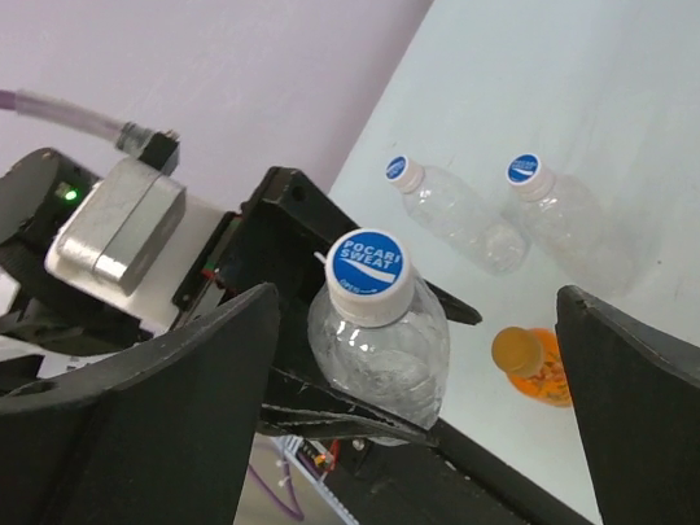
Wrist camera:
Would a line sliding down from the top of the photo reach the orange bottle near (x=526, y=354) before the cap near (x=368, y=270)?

no

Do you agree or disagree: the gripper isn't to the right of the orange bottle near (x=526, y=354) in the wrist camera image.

agree

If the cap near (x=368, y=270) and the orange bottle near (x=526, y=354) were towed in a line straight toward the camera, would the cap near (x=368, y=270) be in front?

yes

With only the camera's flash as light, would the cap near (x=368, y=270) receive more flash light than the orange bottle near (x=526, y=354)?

yes

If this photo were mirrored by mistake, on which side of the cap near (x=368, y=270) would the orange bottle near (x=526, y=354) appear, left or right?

left

